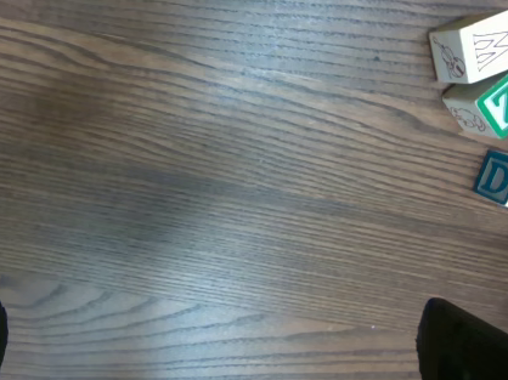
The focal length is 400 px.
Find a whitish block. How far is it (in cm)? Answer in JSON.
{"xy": [474, 44], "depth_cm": 20.6}
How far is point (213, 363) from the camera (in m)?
0.292
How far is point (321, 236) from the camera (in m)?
0.267
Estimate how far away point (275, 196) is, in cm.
25.6
